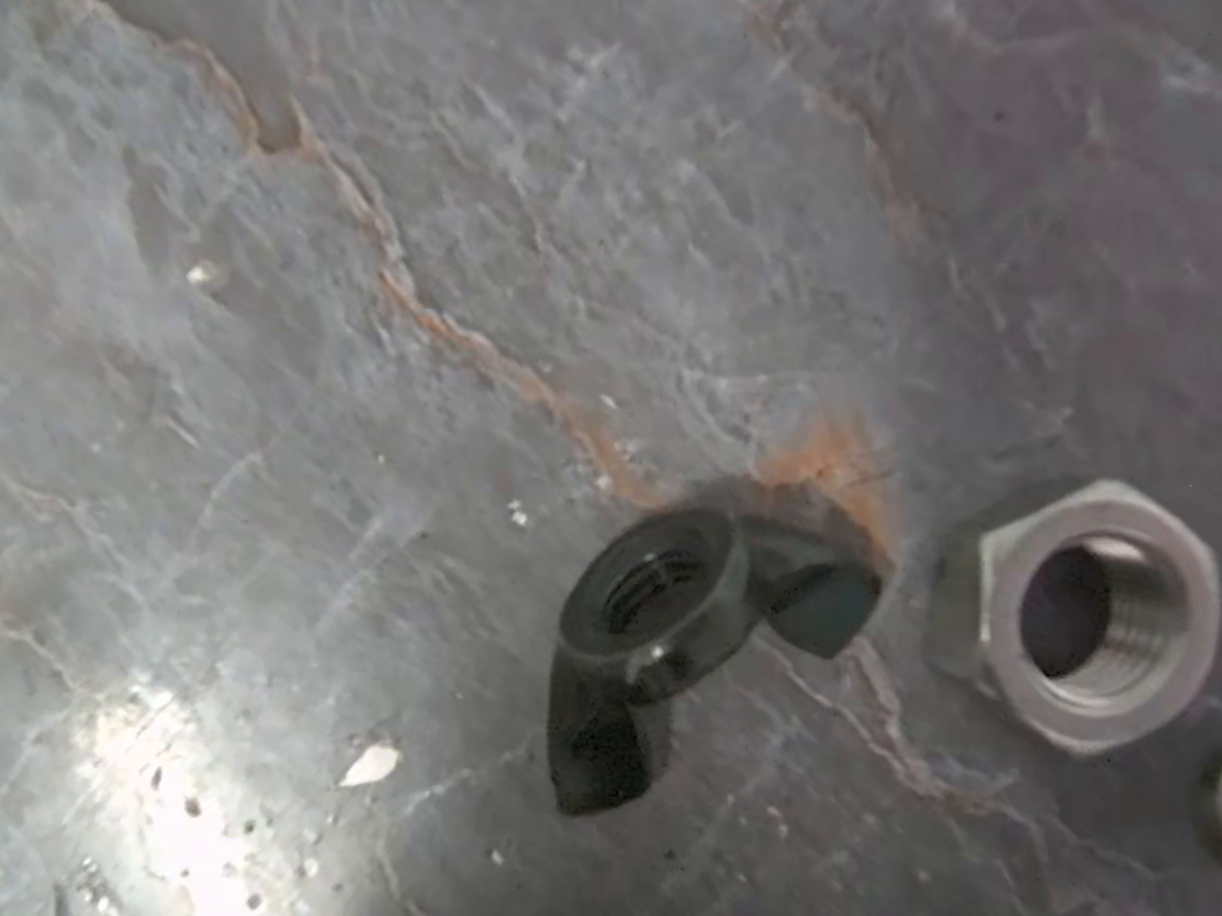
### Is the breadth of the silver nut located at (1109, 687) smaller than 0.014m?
no

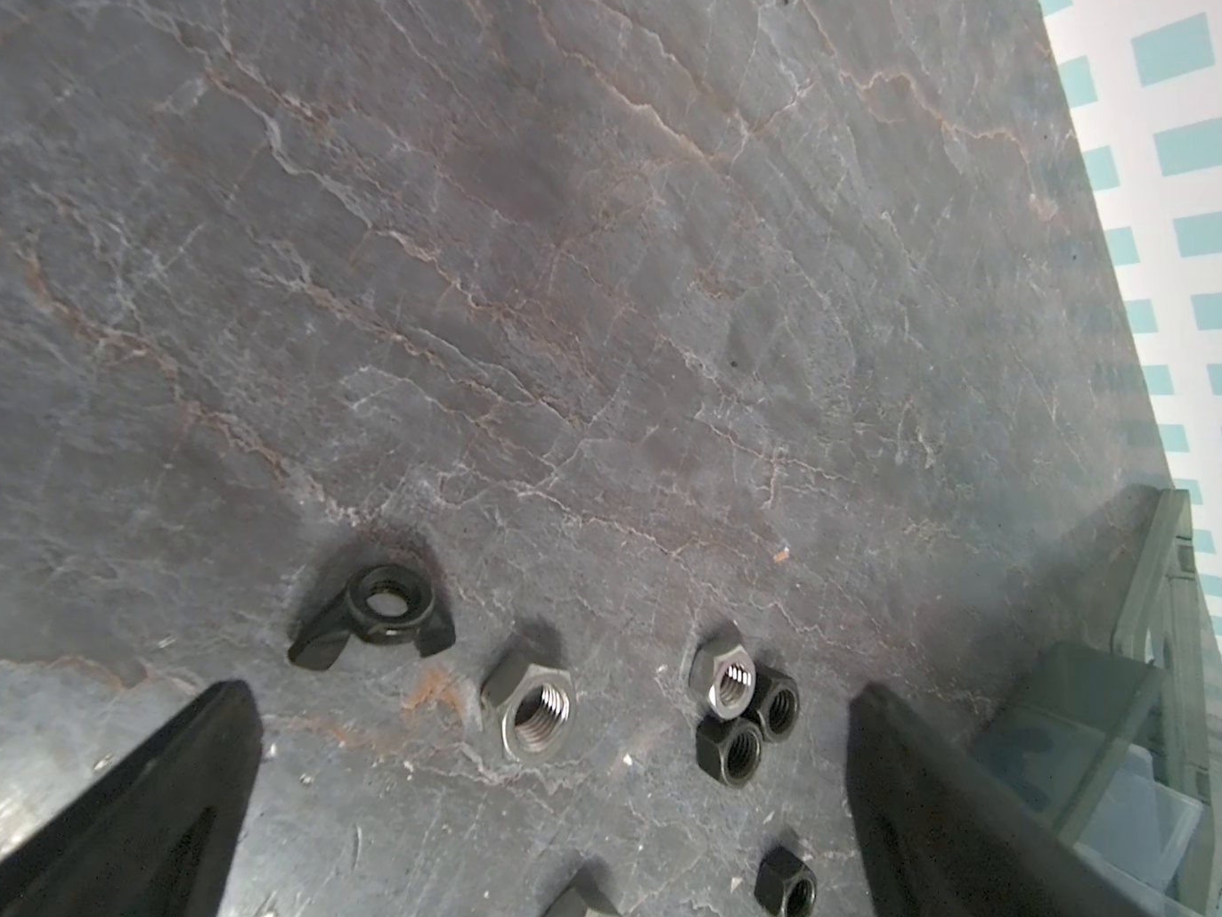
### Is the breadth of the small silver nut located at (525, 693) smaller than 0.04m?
yes

